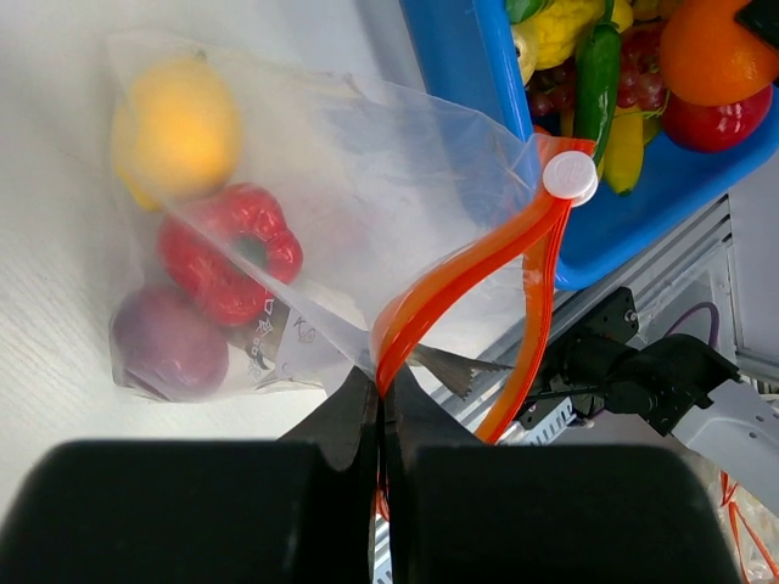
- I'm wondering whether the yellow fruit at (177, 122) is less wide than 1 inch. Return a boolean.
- False
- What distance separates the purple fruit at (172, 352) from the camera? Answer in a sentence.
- The camera sees the purple fruit at (172, 352) at a depth of 11.3 inches.
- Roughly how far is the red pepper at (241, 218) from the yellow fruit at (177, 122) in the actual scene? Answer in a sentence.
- A string stretched from the red pepper at (241, 218) to the yellow fruit at (177, 122) would measure 2.6 inches.
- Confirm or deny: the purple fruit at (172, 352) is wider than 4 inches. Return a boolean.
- False
